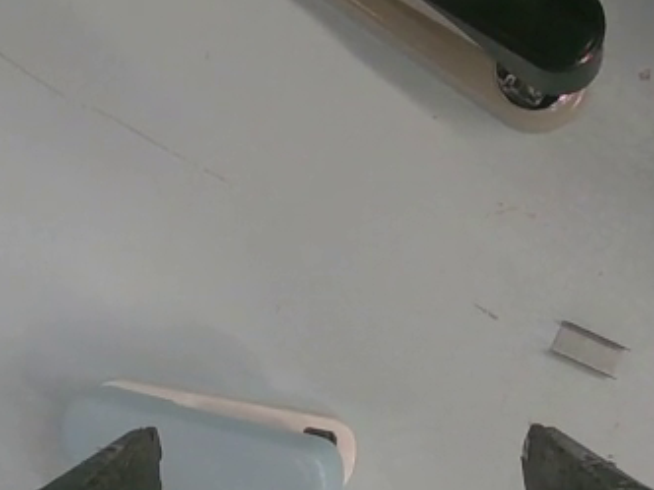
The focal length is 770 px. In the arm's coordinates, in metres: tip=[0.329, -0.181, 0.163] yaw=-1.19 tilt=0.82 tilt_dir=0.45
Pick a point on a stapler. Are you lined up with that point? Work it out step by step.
Stapler: pixel (479, 8)
Spot straight below the gripper: (374, 364)
Gap right in the picture: about 0.036 m
Gap up in the picture: about 0.113 m
Picture right, in the arm's axes = (cos(yaw), sin(yaw)) = (cos(-1.19), sin(-1.19)) = (0.372, -0.928)
Picture up, in the arm's axes = (-sin(yaw), cos(yaw)) = (0.928, 0.372)
Move = gap right * picture right + gap up * picture up = 0.036 * (0.372, -0.928) + 0.113 * (0.928, 0.372) = (0.118, 0.009) m
New position = tip + move = (0.329, -0.181) + (0.118, 0.009) = (0.447, -0.172) m
Distance to move = sqrt(0.118^2 + 0.009^2) = 0.118 m
Lined up (within 0.02 m)? 0.118 >= 0.02, so no
